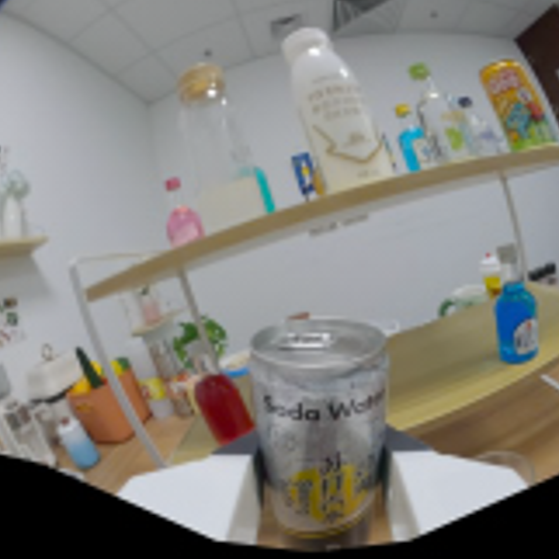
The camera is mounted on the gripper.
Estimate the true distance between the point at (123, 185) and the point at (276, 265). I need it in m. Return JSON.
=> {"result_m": 1.1}
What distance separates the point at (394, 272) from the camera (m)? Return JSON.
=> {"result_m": 2.0}
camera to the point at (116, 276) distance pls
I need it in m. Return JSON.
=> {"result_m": 0.2}
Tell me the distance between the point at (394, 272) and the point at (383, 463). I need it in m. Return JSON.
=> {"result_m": 2.0}
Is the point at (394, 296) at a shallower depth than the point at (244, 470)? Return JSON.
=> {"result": false}
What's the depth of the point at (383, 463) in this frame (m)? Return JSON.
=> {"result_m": 0.1}
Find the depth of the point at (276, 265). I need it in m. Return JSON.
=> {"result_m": 2.0}
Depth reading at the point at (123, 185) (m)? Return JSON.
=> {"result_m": 1.6}
